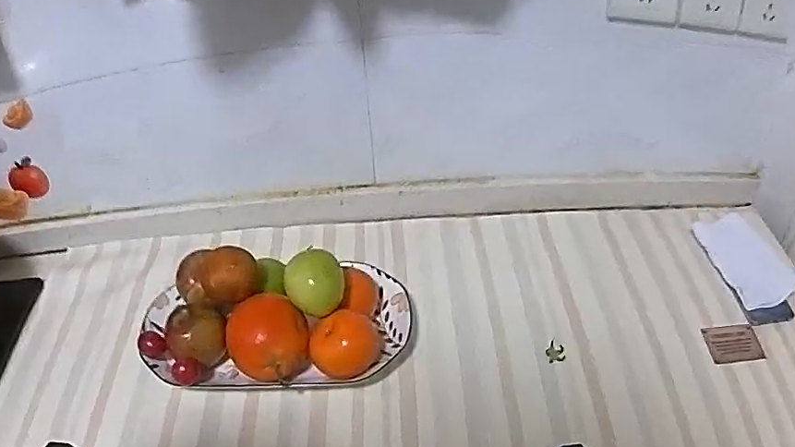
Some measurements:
(1) Seen from the camera, does reaching the green apple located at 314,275 from its right put the hand between the small card located at 734,343 and the green apple?
Options: yes | no
Solution: yes
(2) So that the arms' paths don't cross, which object should the right-hand arm in the image handle, the small card located at 734,343 or the green apple?
Options: the small card | the green apple
Solution: the small card
(3) If the picture were flipped upside down, would the small card located at 734,343 be above the green apple?
Options: yes | no
Solution: yes
(4) Sweeping your gaze down the frame from its upper edge, which would you notice first, the green apple or the small card located at 734,343?
Options: the green apple | the small card
Solution: the green apple
